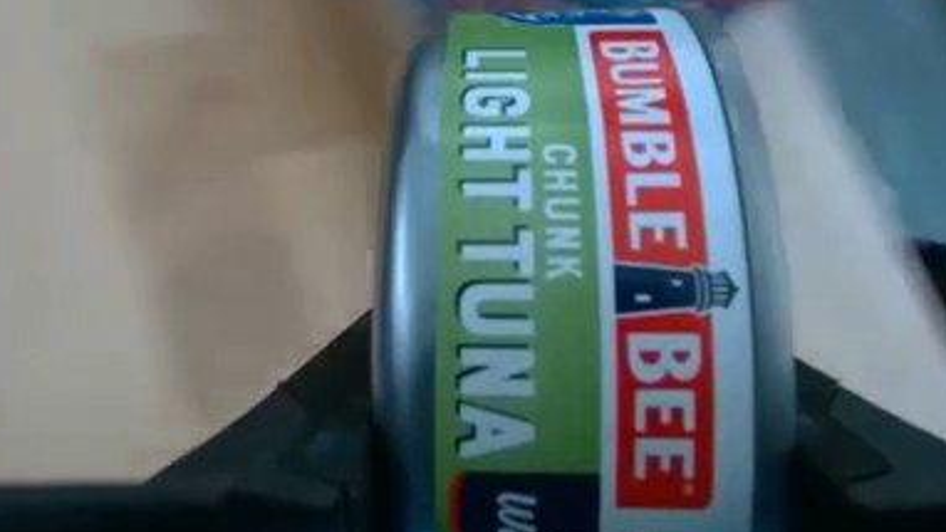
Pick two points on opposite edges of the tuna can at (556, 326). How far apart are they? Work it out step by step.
Actual size: about 3.7 cm
Edge pixels: (375, 326), (783, 326)
Size in the image = 783 - 375 = 408 px
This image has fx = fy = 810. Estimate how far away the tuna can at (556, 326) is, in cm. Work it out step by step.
Depth = focal length * actual size / size in the image = 810 * 3.7 / 408 = 7.3 cm
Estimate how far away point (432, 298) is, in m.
0.074
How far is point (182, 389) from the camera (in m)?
0.234
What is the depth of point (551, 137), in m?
0.080
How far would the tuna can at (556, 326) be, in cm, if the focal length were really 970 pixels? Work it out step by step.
Depth = focal length * actual size / size in the image = 970 * 3.7 / 408 = 8.8 cm
